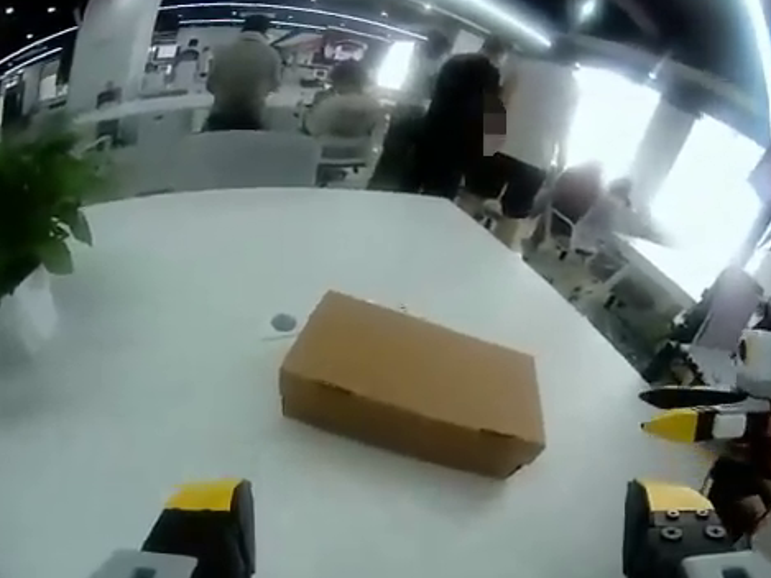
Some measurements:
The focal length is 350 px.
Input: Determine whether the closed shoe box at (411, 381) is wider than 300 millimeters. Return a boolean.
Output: False
